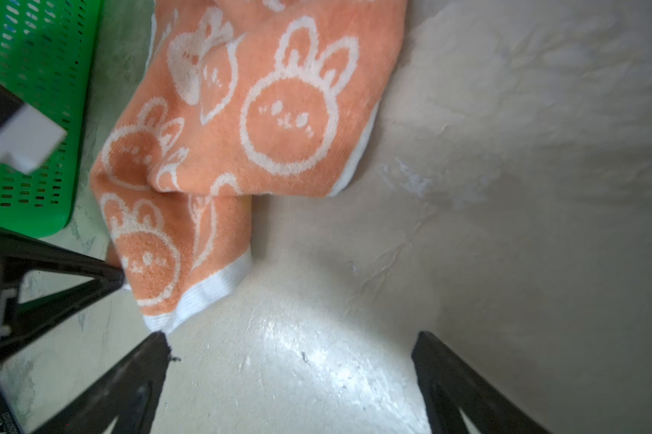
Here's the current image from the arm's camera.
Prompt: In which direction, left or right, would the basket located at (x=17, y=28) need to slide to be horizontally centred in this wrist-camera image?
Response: right

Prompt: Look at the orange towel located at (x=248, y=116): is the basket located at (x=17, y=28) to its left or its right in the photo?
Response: left

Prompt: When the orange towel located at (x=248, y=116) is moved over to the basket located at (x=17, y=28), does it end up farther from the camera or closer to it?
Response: farther

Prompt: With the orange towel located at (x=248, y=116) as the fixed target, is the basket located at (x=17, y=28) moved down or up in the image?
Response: down

